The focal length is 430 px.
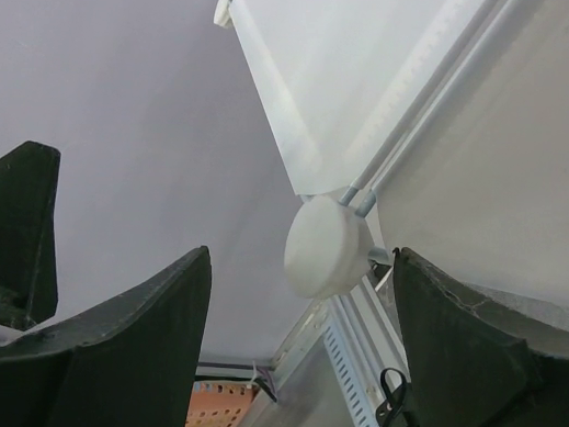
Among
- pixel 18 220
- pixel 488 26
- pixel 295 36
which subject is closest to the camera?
pixel 488 26

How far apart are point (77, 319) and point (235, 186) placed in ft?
1.46

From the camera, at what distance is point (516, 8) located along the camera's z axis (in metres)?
0.11

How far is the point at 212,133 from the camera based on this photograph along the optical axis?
18.88 inches

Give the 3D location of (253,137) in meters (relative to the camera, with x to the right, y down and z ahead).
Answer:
(-0.034, -0.087, 0.494)

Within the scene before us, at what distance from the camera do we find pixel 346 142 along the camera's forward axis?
0.15 meters

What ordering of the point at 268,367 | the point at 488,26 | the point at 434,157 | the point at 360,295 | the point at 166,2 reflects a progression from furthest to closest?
1. the point at 268,367
2. the point at 360,295
3. the point at 166,2
4. the point at 434,157
5. the point at 488,26

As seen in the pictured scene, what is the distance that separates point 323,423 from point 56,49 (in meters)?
0.56

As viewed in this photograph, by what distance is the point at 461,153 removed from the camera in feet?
0.44

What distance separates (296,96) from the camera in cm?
19.2

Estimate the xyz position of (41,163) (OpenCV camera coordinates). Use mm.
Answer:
(-93, -19, 167)

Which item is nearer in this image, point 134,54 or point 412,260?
point 412,260

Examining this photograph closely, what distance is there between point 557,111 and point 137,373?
0.469 feet

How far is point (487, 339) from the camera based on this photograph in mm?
72

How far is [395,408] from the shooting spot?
469 millimetres

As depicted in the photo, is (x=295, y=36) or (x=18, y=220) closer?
(x=18, y=220)

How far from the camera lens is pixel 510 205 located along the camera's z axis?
6.19 inches

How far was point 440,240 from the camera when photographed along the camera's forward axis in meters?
0.16

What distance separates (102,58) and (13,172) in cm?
28.5

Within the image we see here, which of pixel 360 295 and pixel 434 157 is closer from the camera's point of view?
pixel 434 157

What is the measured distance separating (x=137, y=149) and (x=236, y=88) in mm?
127

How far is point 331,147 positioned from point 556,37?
7.6cm

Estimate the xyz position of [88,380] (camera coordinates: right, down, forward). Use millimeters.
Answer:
(-30, 25, 66)
